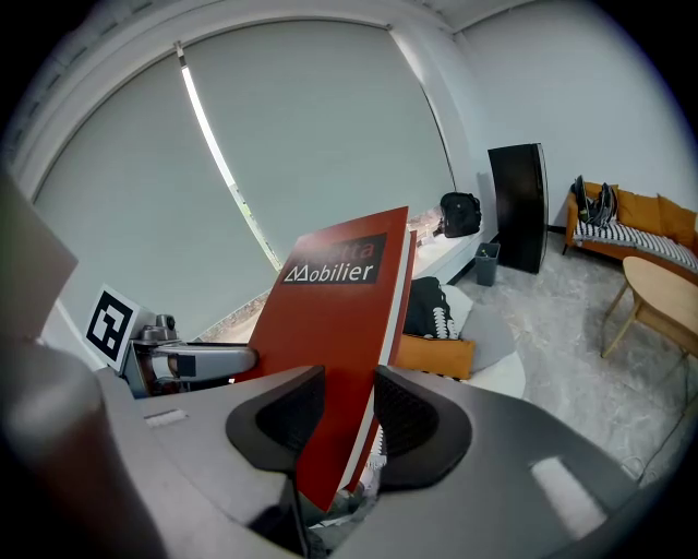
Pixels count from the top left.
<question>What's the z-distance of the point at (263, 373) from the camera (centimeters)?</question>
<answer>Depth: 14.1cm.</answer>
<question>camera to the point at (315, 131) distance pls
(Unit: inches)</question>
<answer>Looks like 29.0in.</answer>
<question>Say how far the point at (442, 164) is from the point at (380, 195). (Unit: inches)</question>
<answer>31.6in or so.</answer>
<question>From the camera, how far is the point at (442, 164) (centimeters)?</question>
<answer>Close to 118.3cm.</answer>
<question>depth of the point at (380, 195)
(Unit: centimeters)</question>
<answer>103.3cm or so.</answer>
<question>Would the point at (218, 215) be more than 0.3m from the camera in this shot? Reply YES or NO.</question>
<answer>YES</answer>
